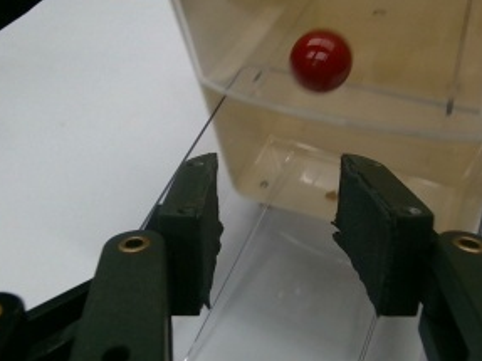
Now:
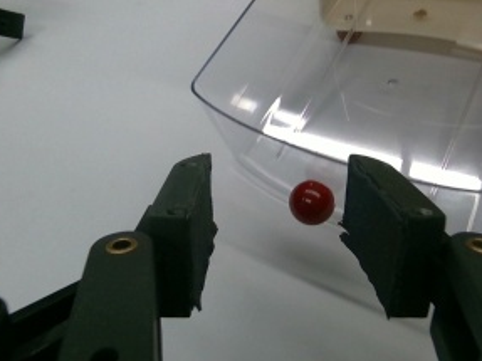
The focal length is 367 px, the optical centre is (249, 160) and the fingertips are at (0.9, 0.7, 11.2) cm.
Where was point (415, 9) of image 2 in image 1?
[328, 190]
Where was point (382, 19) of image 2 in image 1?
[294, 197]
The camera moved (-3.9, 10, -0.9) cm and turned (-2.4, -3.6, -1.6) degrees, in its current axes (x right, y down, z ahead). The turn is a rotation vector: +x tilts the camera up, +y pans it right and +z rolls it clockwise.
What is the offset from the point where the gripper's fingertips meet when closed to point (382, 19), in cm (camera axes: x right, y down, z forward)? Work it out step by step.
Match in image 1: (294, 197)
Lens distortion: small
With the camera's turn undone = (294, 197) rotated by (2.4, 3.6, 1.6) degrees = (317, 183)
Parallax in y = 183 − 19 = 164 px
Pixels from centre = 183 − 160 = 23 px
Depth = (focal length × move down − pixels from centre × move ahead) ÷ parallax = (367 × 10 − 23 × (-0.9)) ÷ 164 = (3670 − (-20.7)) ÷ 164 = 3690.7 ÷ 164 = 22.5 cm
Right of the camera ≈ 8.2 cm
Down from the camera ≈ -8.8 cm
From the fingertips = (right, down, depth) − fingertips = (8.2, -8.8, 22.5) − (0.9, 0.7, 11.2) = (7.3, -9.5, 11.3) cm
Between the fingers? no
